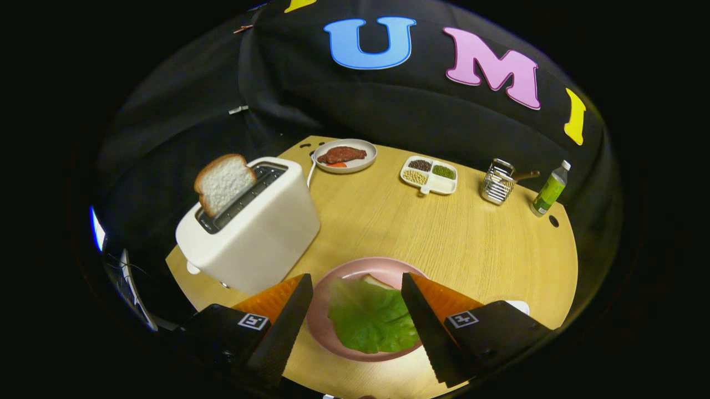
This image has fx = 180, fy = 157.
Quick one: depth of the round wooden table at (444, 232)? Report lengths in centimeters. 34.8 centimeters
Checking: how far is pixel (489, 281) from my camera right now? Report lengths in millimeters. 253 millimeters
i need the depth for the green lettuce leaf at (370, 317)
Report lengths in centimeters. 20.0 centimeters
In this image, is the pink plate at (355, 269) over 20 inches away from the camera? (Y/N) N
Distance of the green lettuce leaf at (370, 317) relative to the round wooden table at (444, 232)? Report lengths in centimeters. 24.4 centimeters
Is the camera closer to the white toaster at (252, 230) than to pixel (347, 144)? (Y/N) Y
